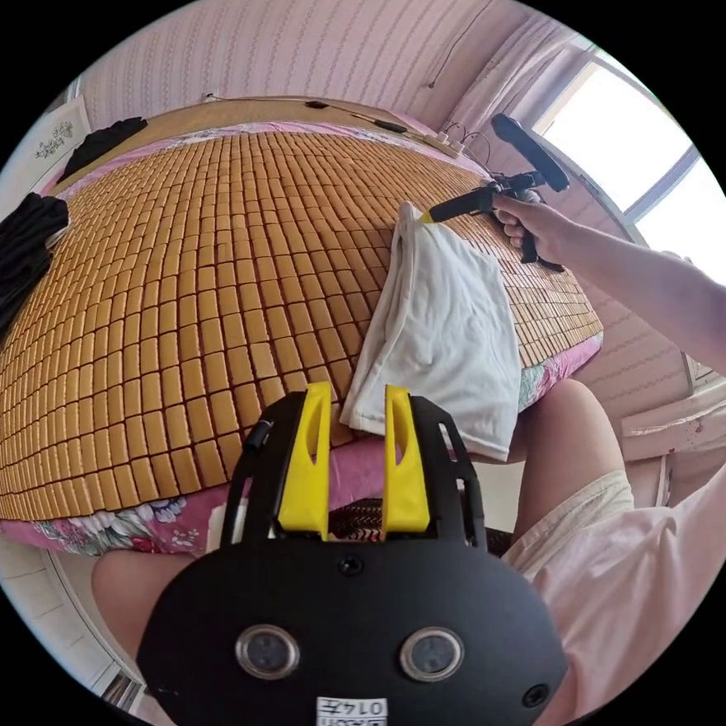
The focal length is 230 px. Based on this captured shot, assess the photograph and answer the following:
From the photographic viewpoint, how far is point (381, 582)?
0.04 m

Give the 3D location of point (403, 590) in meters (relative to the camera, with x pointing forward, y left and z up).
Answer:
(0.035, -0.009, -0.050)

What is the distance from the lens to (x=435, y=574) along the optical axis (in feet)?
0.13

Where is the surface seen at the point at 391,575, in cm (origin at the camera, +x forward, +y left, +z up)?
(3.9, -0.7, -4.9)

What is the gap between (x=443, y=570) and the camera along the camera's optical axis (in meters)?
0.04

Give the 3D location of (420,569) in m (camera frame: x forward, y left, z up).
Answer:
(0.040, -0.014, -0.048)

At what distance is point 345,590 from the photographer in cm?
3.6

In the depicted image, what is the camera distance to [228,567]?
0.121ft

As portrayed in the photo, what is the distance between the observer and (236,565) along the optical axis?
0.124 ft

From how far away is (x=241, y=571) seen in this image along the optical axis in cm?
3.7

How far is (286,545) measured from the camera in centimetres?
4.5

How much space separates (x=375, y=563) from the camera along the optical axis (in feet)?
0.14
